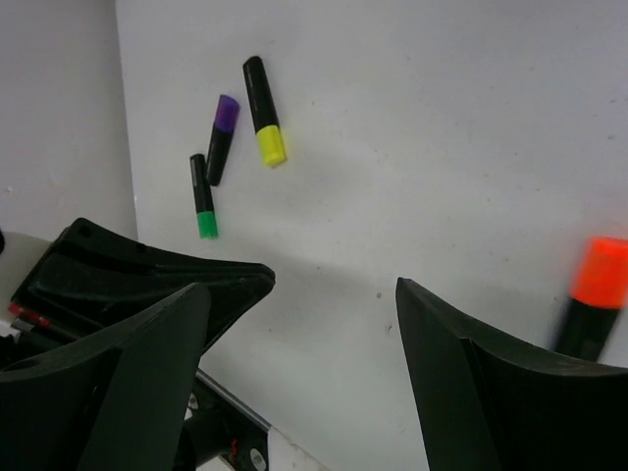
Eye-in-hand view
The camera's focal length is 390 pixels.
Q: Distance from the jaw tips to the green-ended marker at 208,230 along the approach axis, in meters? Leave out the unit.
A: 0.232
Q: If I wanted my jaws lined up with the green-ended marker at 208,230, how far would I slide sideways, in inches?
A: 4.9 left
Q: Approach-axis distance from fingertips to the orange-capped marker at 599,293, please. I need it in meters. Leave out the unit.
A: 0.024
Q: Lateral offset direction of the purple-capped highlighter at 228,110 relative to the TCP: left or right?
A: left
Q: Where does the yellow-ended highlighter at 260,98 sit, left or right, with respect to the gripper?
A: left
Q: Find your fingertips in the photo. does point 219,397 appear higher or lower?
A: lower
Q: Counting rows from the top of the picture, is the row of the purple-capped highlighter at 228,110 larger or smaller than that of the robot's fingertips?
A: smaller
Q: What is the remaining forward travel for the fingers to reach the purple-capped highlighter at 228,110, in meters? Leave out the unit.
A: 0.284
